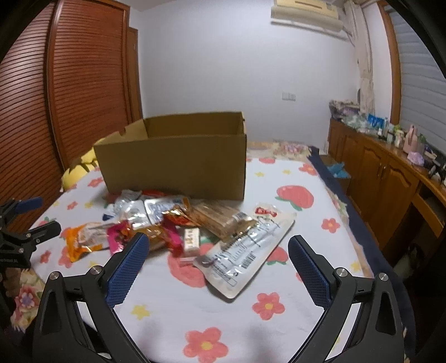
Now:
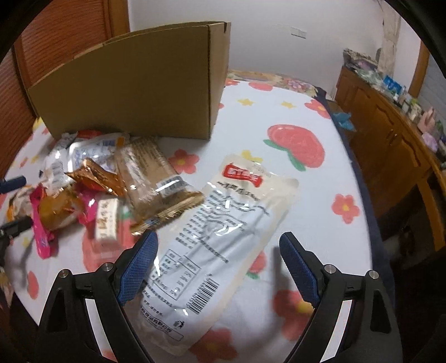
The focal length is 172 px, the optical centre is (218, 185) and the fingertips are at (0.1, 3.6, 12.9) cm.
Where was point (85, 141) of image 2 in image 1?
[158, 199]
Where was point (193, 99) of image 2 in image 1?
[236, 177]
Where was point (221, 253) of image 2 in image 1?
[257, 242]
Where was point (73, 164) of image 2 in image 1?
[151, 212]
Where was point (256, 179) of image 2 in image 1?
[273, 213]
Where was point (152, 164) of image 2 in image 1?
[223, 209]
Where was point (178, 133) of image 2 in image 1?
[224, 196]
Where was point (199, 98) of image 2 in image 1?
[240, 176]
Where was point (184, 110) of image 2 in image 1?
[230, 183]
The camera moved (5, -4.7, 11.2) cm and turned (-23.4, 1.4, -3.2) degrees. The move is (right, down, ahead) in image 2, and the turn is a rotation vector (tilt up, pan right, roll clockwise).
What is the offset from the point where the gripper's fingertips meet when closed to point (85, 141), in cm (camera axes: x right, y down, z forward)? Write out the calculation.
Match in image 1: (158, 199)
Lens distortion: too large to triangulate
Depth: about 16.2 cm
Right of the camera: about -16.6 cm
Down from the camera: about -5.4 cm
Offset = (right, down, depth) - fingertips = (-16.6, -5.4, 16.2) - (0.1, 3.6, 12.9) = (-16.7, -9.0, 3.3) cm
Would the fingertips close on that exact spot? no
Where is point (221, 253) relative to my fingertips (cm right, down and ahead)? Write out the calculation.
Match in image 1: (257, 242)
Lens distortion: too large to triangulate
Depth: about 11.5 cm
Right of the camera: about 0.2 cm
Down from the camera: about 4.9 cm
Offset = (right, down, depth) - fingertips = (0.2, 4.9, 11.5) - (0.1, 3.6, 12.9) = (0.1, 1.3, -1.4) cm
Would the fingertips close on that exact spot? yes
